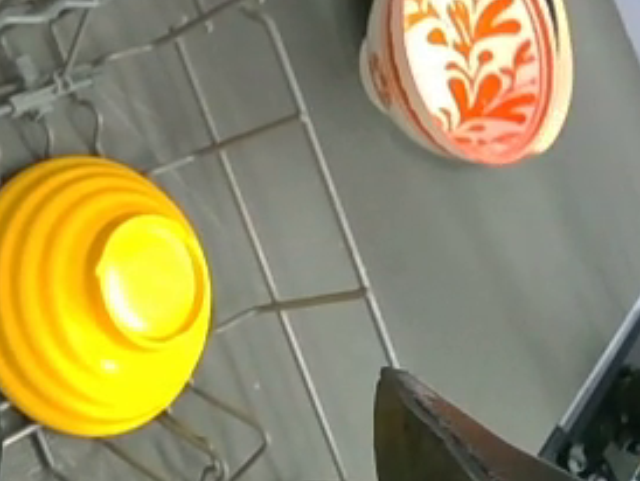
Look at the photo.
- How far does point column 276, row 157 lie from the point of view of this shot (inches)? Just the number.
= 20.5
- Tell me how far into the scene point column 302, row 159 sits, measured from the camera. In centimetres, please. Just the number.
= 53.6
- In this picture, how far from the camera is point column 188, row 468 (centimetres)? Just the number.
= 43.8
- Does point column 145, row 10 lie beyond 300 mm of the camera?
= yes
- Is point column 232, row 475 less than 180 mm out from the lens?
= no
